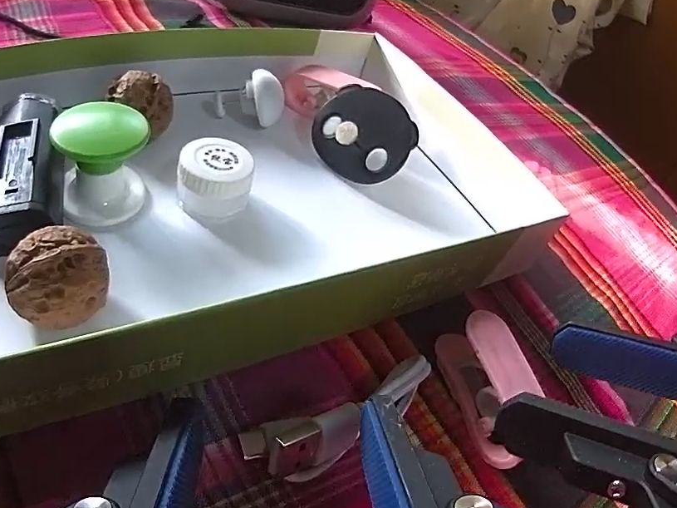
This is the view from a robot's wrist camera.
<question>When the white jar is moved to the pink clip, does it go right or left in the photo?
1. right
2. left</question>
<answer>1</answer>
<question>Using the black-and-white disc as the baseline, is the green-sided cardboard box at 148,372 farther from the camera or closer to it?
1. farther
2. closer</question>
<answer>2</answer>
<question>To head to the black battery, should the pink clip move down or up in the image?
1. down
2. up</question>
<answer>2</answer>
